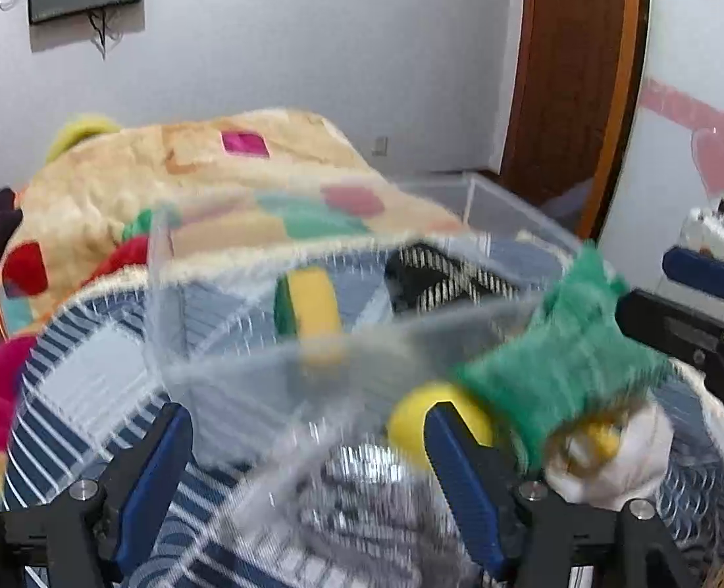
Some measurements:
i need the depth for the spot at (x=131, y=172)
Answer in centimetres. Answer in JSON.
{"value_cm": 58.1}
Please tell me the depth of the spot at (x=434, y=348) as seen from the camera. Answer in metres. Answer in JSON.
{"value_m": 0.173}
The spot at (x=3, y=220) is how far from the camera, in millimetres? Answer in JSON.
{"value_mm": 446}
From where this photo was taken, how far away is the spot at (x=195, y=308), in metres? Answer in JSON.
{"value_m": 0.261}
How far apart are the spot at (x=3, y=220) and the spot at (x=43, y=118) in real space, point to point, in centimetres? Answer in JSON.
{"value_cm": 87.8}
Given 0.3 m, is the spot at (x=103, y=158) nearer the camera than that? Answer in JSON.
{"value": false}
